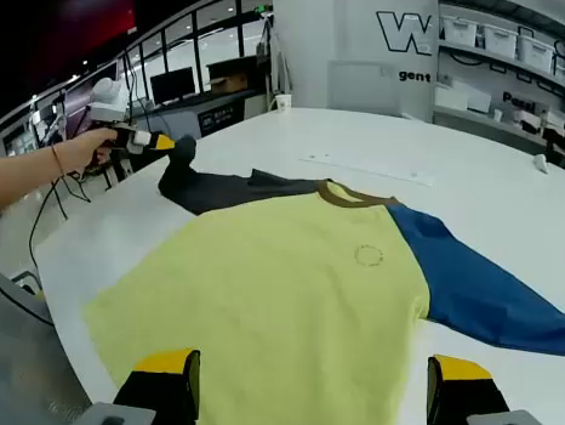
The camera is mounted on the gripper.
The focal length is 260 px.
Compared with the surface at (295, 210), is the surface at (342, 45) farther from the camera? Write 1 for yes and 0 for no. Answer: 1
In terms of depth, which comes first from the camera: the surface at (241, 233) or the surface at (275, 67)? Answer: the surface at (241, 233)
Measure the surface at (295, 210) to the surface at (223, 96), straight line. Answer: approximately 2.25 m
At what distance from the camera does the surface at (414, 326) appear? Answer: approximately 0.20 m
